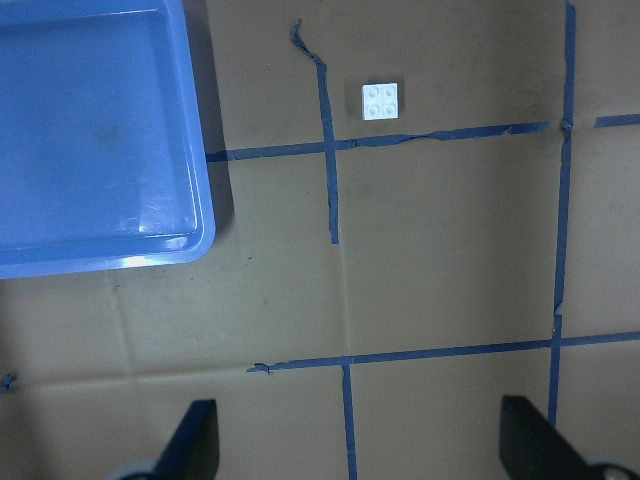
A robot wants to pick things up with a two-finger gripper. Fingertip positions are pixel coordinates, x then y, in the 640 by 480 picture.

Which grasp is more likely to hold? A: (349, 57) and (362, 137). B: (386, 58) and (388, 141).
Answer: B

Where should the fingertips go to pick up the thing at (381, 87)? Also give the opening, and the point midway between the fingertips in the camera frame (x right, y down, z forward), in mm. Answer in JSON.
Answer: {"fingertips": [[379, 65], [380, 137]], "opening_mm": 67, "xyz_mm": [53, -130, 448]}

